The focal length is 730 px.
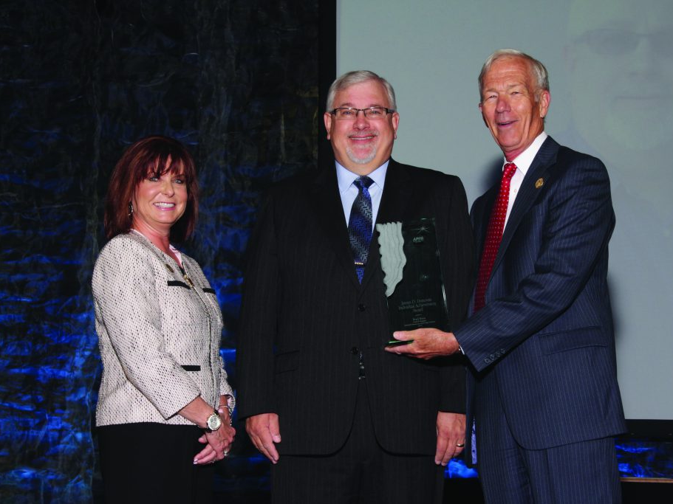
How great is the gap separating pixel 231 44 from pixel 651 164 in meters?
2.16

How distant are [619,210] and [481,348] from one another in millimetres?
1782

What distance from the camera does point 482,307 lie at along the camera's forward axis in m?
2.02

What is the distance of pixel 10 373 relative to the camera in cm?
374

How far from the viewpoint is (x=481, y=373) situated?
2062mm

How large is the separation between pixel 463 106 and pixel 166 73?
156 cm

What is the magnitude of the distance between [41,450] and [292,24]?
2.54 meters

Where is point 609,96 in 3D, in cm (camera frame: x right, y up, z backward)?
(127, 73, -340)

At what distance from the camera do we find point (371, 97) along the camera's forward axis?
2.21 metres

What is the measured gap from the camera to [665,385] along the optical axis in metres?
3.27

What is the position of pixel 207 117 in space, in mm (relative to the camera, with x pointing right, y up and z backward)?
(-670, 697, -3791)

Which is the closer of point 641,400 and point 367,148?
point 367,148

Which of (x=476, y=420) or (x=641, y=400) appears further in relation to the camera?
(x=641, y=400)

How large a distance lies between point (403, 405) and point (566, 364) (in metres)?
0.44

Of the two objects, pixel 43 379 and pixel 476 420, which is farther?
pixel 43 379

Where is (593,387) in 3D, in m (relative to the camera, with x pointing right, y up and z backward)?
(0.66, -0.35, -1.86)

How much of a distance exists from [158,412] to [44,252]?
7.13ft

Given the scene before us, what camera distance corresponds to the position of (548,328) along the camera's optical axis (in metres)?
1.93

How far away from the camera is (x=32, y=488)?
370 cm

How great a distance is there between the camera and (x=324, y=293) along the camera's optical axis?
2.05m

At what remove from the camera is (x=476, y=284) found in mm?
2092
